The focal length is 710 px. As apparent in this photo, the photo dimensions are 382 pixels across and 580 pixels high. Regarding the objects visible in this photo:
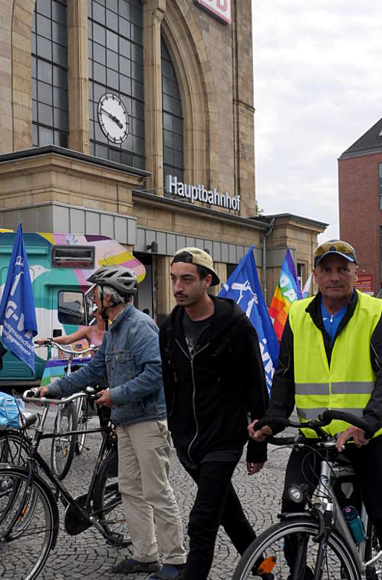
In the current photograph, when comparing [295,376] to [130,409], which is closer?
[295,376]

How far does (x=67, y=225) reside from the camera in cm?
1867

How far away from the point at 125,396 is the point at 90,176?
16295 mm

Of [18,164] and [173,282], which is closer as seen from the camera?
[173,282]

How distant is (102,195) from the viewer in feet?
66.1

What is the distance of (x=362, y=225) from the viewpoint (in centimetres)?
7999

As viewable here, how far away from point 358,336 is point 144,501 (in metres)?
1.81

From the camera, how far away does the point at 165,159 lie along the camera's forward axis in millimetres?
29641

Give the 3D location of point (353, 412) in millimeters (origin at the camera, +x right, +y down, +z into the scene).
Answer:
(729, 549, 3182)

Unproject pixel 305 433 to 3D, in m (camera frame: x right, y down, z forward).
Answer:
(0.53, 0.66, 3.26)

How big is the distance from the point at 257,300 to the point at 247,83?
86.3 feet

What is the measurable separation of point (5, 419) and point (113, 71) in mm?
22861

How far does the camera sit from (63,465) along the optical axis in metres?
6.68

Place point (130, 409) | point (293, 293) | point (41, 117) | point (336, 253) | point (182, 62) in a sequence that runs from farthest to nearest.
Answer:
1. point (182, 62)
2. point (41, 117)
3. point (293, 293)
4. point (130, 409)
5. point (336, 253)

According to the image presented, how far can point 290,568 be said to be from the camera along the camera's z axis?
2.87 meters

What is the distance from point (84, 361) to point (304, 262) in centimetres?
2403

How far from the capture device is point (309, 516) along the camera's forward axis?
2.86 metres

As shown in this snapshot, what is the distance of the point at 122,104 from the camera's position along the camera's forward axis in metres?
26.7

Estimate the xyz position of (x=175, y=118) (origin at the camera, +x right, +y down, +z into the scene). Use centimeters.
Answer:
(-67, -723, 3004)

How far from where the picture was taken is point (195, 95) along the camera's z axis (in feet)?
99.2

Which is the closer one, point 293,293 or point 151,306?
point 293,293

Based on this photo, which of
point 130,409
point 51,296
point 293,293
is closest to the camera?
point 130,409

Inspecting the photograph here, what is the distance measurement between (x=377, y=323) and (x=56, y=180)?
16226 millimetres
